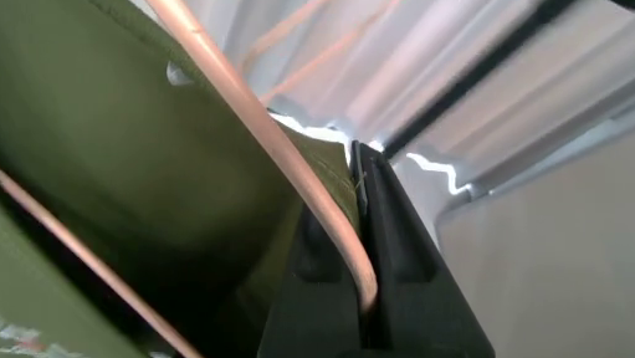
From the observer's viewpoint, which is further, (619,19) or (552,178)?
(552,178)

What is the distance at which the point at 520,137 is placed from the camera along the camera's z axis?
5.092ft

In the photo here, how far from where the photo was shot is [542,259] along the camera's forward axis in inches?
50.74

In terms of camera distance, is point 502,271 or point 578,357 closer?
point 578,357

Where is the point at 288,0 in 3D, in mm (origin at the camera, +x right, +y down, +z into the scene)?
(-75, -466, 1031)

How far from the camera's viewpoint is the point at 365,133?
153.9 centimetres

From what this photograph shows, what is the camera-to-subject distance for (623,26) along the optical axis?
1.102 meters

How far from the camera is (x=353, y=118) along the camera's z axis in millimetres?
1519

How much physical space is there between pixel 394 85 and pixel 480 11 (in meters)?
0.359

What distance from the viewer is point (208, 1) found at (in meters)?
1.056

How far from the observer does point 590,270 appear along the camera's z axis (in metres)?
1.165

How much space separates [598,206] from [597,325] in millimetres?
334

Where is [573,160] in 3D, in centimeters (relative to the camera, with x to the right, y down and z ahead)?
(81.4, -5.8, 127.2)

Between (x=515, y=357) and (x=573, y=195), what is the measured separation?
0.548m

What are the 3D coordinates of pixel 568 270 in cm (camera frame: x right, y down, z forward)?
(76.0, 27.6, 121.8)

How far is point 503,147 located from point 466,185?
260 mm

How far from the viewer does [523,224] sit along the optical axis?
136.9cm

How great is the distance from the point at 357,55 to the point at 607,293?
3.233ft

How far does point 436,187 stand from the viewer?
1756 mm

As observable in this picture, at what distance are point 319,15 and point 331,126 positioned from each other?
0.552m
